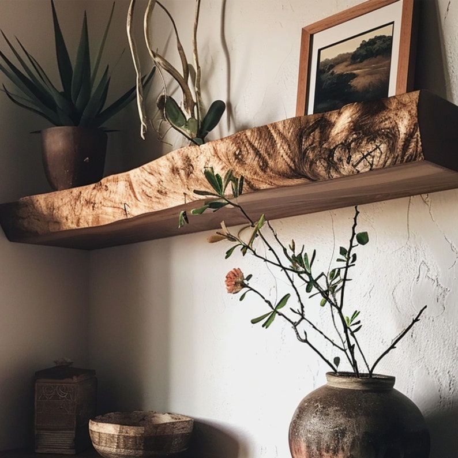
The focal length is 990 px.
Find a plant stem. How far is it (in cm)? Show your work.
Position in the image: (397, 340)
Edges: (369, 376), (427, 306)
Span in pixels = √((427 - 369)² + (376 - 306)²) = 91 px
True span ≈ 15.9 cm
Distance = focal length × true span / span in pixels = 990 × 15.9 / 91 = 173.0 cm
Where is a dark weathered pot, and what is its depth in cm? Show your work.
Position in the image: (73, 156)
Edges: (43, 163), (106, 147)
Span in pixels = √((106 - 43)² + (163 - 147)²) = 65 px
True span ≈ 14.8 cm
Distance = focal length × true span / span in pixels = 990 × 14.8 / 65 = 225.4 cm
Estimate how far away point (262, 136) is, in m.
1.72
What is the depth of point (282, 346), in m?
2.01
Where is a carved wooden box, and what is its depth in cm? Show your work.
Position in the image: (63, 409)
Edges: (57, 453), (69, 365)
Span in pixels = √((69 - 57)² + (453 - 365)²) = 89 px
True span ≈ 19.8 cm
Distance = focal length × true span / span in pixels = 990 × 19.8 / 89 = 220.2 cm
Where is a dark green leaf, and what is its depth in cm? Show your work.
Position in the image: (82, 71)
Edges: (79, 111), (85, 13)
Span in pixels = √((85 - 79)² + (111 - 13)²) = 98 px
True span ≈ 22.5 cm
Distance = focal length × true span / span in pixels = 990 × 22.5 / 98 = 227.3 cm
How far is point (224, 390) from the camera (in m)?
2.12
